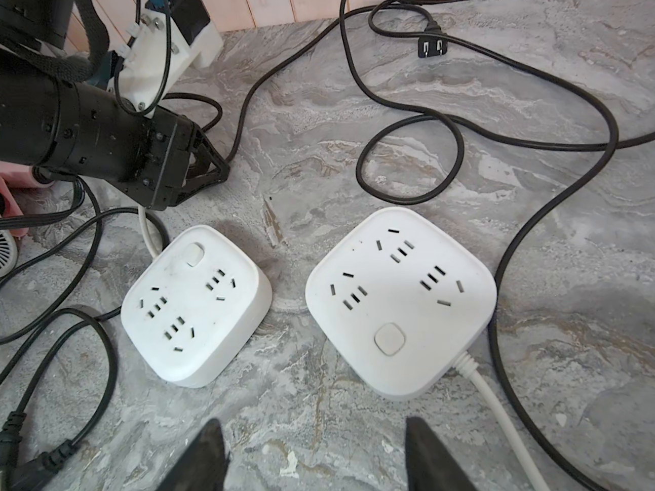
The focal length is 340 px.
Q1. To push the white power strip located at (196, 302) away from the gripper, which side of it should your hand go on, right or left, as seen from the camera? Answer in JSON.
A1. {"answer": "right"}

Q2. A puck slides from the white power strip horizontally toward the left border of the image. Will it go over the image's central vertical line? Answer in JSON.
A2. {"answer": "no"}

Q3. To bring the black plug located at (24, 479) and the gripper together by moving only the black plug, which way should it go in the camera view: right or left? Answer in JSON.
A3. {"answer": "right"}

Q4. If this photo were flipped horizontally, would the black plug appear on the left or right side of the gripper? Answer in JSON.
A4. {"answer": "right"}

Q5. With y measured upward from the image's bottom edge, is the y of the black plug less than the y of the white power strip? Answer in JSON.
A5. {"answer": "yes"}

